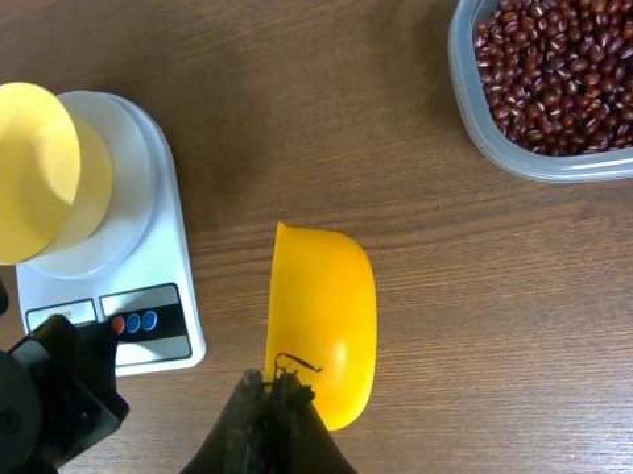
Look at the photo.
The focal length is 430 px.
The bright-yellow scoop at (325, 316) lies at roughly 0.117 m from the camera.
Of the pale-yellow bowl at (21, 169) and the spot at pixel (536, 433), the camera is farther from the pale-yellow bowl at (21, 169).
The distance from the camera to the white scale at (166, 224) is 0.299 m.
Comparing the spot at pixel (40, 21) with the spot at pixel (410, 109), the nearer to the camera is the spot at pixel (410, 109).
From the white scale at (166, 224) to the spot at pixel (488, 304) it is 0.220 m.
